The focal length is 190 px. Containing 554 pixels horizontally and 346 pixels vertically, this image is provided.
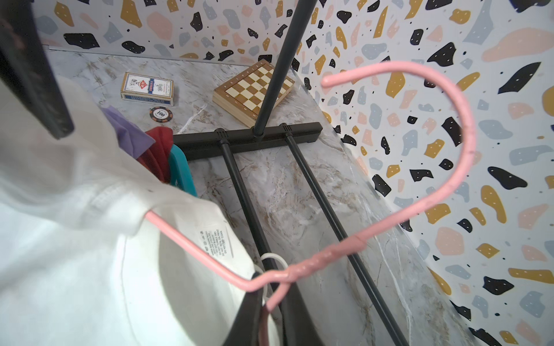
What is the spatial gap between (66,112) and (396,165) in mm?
573

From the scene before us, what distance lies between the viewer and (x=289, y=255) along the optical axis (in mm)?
342

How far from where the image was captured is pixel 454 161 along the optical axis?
15.60 inches

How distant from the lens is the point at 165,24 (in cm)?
50.3

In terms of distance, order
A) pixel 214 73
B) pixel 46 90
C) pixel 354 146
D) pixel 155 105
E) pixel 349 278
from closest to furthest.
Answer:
pixel 46 90, pixel 349 278, pixel 155 105, pixel 214 73, pixel 354 146

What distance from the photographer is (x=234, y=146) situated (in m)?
0.40

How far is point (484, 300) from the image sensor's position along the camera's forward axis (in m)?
0.39

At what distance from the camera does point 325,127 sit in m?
0.58

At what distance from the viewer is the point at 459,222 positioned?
1.334 feet

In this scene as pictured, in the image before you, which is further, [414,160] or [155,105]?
[414,160]

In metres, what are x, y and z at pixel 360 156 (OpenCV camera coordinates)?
(0.258, -0.043, 0.568)

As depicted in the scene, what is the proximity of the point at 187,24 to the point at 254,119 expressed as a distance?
33.1 cm

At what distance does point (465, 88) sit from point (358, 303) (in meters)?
0.42

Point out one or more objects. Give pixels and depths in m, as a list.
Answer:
- card box (147, 89): 0.395 m

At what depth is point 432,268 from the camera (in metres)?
0.46

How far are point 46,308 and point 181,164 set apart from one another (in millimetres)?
155

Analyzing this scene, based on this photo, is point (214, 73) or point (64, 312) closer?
point (64, 312)

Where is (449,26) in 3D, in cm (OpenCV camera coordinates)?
(33.4, -25.7, 36.6)
